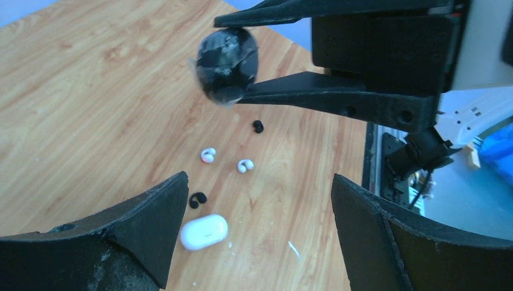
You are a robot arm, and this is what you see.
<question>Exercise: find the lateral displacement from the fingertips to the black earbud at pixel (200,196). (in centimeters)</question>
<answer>Left by 9.1 cm</answer>
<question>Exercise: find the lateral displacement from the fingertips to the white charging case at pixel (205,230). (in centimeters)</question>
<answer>Left by 7.5 cm</answer>
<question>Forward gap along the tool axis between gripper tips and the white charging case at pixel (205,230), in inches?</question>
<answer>2.3 in</answer>
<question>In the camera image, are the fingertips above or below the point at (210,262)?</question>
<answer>Above</answer>
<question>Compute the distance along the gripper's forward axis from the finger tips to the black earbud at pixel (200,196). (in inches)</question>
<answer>4.4 in</answer>
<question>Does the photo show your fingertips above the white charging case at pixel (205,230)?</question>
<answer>Yes</answer>
